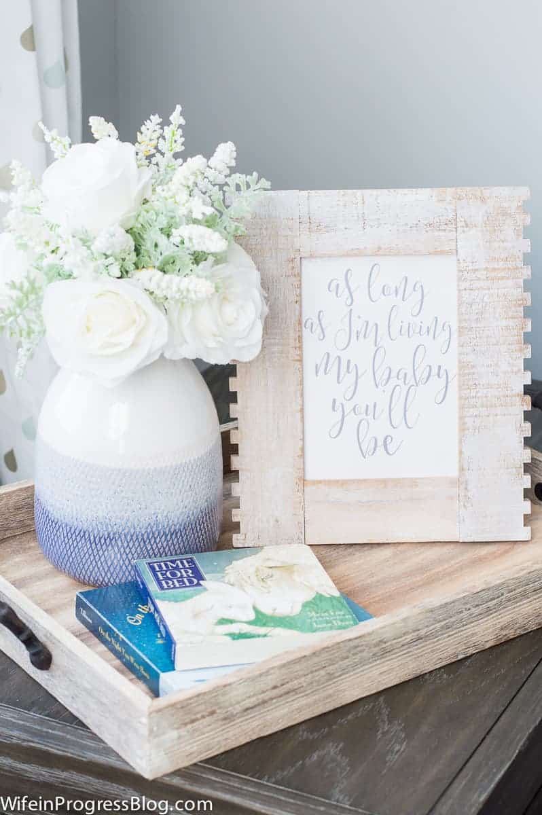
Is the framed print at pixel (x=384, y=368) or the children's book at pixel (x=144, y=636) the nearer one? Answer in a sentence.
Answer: In this photo, of the framed print at pixel (x=384, y=368) and the children's book at pixel (x=144, y=636), the one closer to the camera is the children's book.
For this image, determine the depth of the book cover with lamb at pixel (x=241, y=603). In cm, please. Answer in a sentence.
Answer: The camera sees the book cover with lamb at pixel (x=241, y=603) at a depth of 95.0 cm.
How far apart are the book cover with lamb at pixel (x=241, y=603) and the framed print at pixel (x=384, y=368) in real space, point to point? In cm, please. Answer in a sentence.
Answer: Going straight from the book cover with lamb at pixel (x=241, y=603) to the framed print at pixel (x=384, y=368) covers 24.3 cm.
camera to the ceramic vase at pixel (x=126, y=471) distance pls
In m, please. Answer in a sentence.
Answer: Along the camera's viewing axis, the ceramic vase at pixel (x=126, y=471) is 0.995 m out.
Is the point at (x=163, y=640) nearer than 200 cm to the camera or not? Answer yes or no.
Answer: yes
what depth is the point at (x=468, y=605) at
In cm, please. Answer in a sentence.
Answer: The depth of the point at (x=468, y=605) is 96.5 cm.
